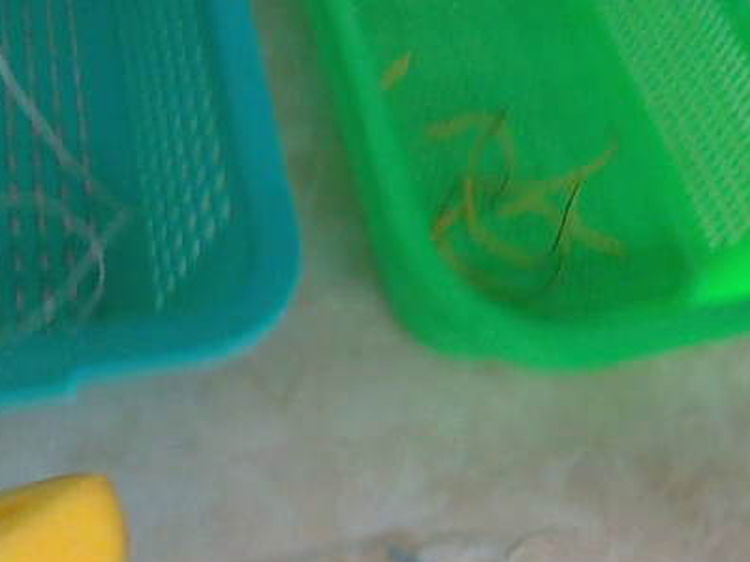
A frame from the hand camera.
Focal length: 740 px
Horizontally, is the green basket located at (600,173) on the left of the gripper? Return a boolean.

false

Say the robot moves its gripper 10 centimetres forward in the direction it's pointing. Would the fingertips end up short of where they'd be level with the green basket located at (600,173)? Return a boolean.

true

